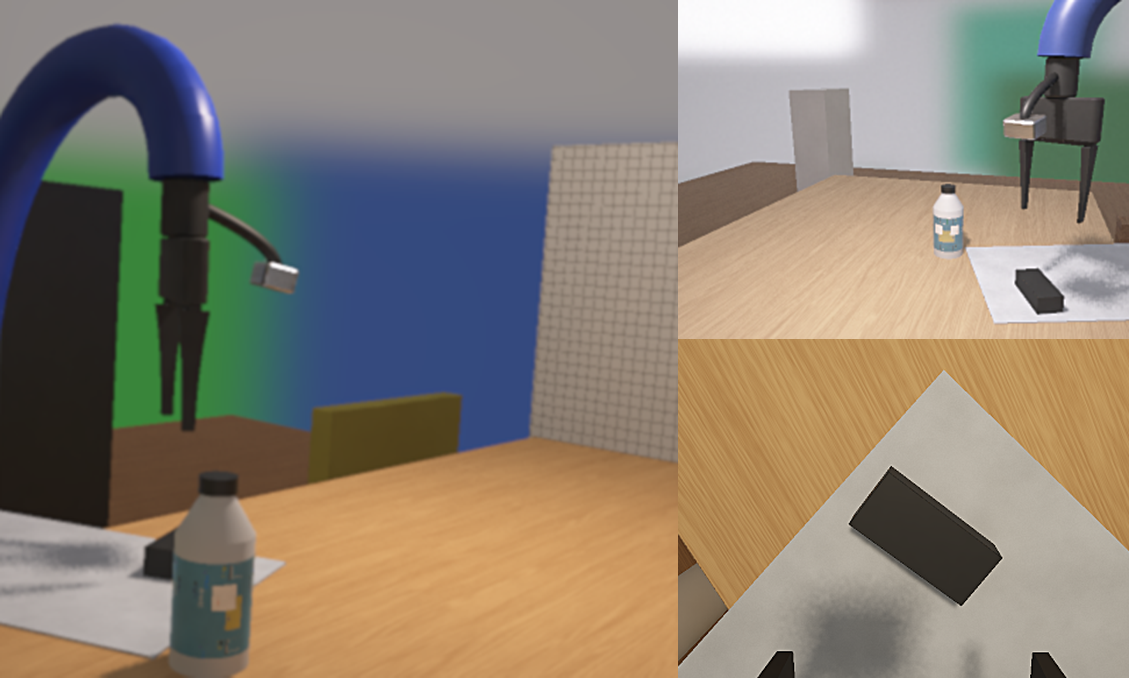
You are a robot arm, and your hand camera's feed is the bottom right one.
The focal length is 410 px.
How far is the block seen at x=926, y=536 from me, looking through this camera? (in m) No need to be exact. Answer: Looks like 0.26 m.
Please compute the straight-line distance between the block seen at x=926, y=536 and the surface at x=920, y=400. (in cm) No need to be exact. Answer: That's roughly 9 cm.
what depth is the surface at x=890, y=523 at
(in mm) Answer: Looks like 254 mm.
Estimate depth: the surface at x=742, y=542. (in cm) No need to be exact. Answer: Estimated at 29 cm.
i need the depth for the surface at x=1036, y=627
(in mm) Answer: Depth: 299 mm.
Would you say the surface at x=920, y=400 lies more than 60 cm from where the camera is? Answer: No
